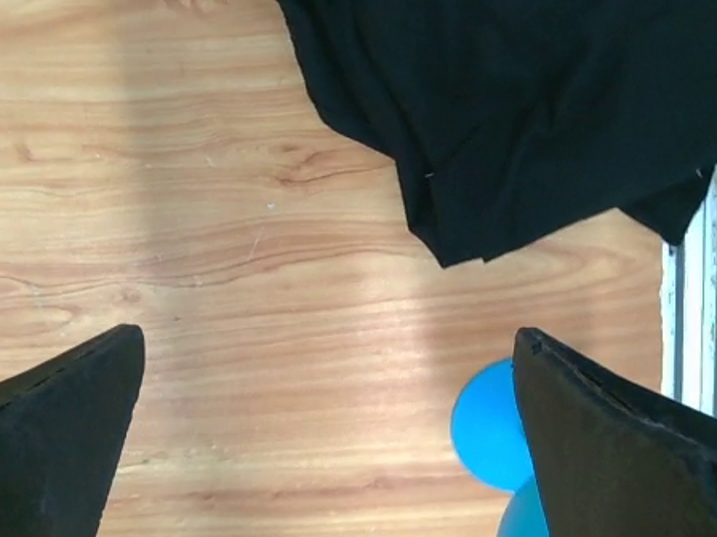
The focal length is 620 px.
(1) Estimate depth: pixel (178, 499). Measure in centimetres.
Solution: 32.7 centimetres
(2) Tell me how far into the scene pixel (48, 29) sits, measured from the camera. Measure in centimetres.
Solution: 27.8 centimetres
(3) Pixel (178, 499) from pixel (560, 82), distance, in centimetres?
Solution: 27.6 centimetres
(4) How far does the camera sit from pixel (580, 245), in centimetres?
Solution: 29.9 centimetres
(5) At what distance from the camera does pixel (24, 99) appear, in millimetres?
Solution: 284 millimetres
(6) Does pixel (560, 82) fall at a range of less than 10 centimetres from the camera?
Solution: no
